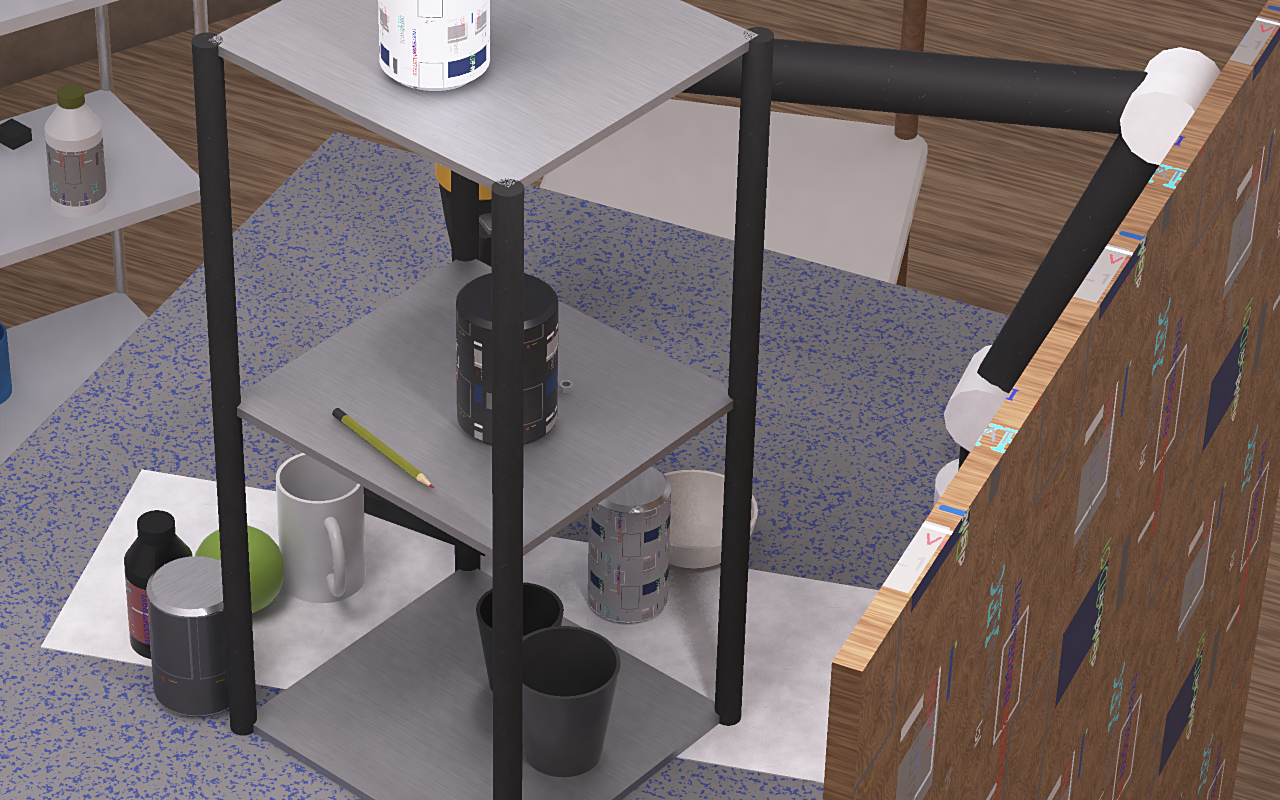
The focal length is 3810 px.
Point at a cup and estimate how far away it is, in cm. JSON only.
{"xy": [567, 698], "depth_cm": 289.5}
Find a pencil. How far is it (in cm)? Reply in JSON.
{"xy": [380, 446], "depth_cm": 277.2}
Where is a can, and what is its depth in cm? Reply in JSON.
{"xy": [480, 358], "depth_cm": 274.0}
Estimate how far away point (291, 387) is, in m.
2.839
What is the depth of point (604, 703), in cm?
292.0
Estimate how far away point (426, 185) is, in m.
3.650
